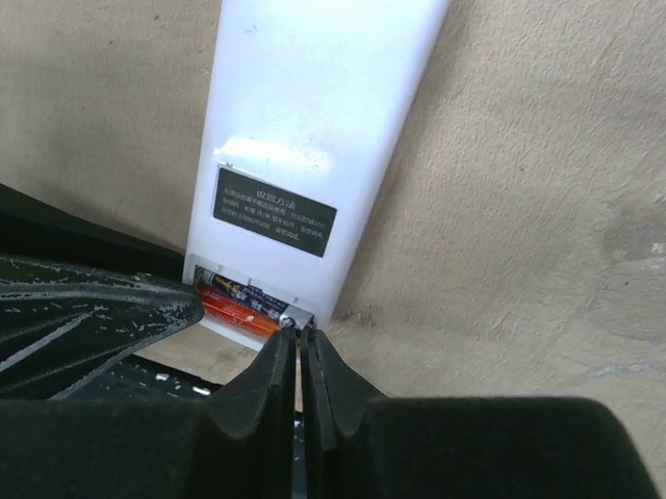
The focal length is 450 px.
Input: Which is the more faraway one, the point at (616, 114) or the point at (23, 44)? Use a full sentence.
Output: Of the point at (616, 114) and the point at (23, 44), the more remote from the camera is the point at (23, 44).
Input: Between the point at (184, 462) and the point at (515, 364), which is further from where the shot was taken? Use a full sentence.
Output: Comparing the point at (515, 364) with the point at (184, 462), the object at greater depth is the point at (515, 364).
Input: Does the point at (628, 301) lie beyond 8 inches of the camera? True or false?
Output: false
Input: Please verify whether the lens is less than 10 inches from the point at (556, 233). True or false?
Output: true
Input: From this vantage point, how far off is the point at (264, 150), in inches? Use a full sentence.
Output: From where the picture was taken, the point at (264, 150) is about 5.0 inches away.
Input: What is the true 3D distance from the point at (264, 150) to the point at (616, 114), in inches? Use a full sentence.
Output: In the real scene, the point at (264, 150) and the point at (616, 114) are separated by 3.6 inches, point to point.
Input: how far away is the point at (628, 301) from the point at (23, 44)
I need it in inches. Use a full sentence.
Output: The distance of the point at (23, 44) from the point at (628, 301) is about 8.5 inches.
